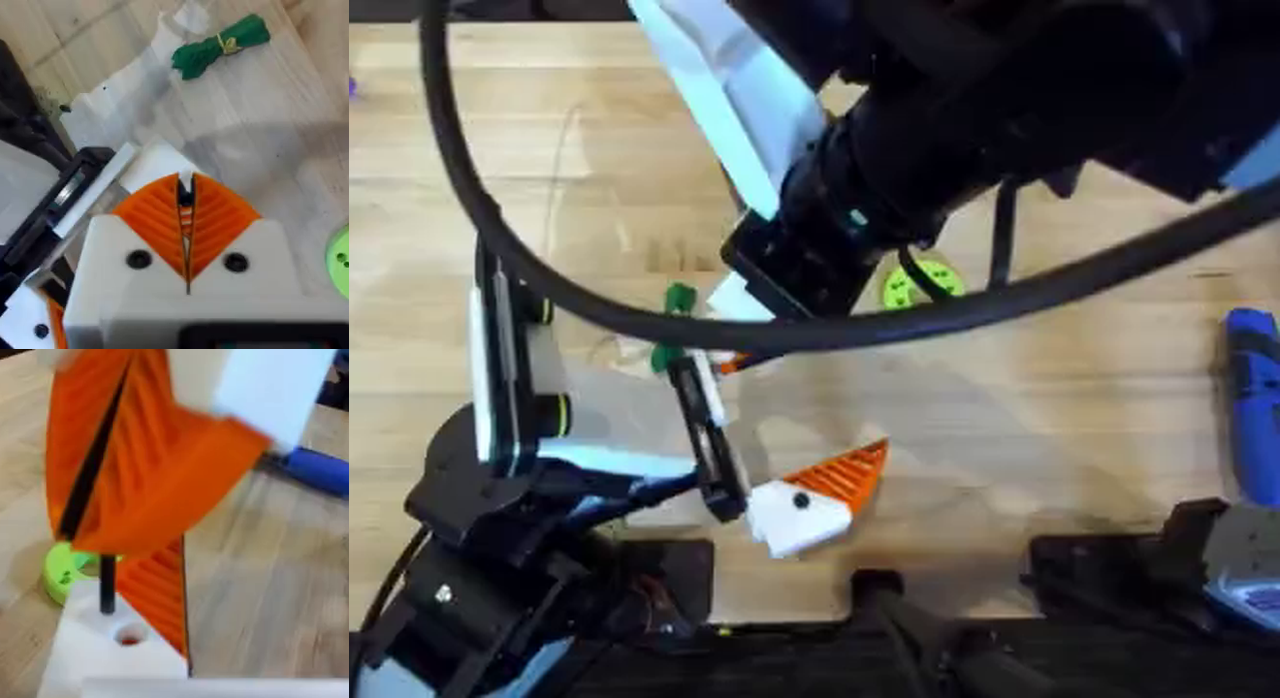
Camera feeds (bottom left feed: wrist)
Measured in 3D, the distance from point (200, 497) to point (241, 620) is 28.1 cm.
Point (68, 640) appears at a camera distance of 12.9 cm.
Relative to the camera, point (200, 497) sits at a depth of 12.0 cm.
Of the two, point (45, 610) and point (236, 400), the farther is point (45, 610).
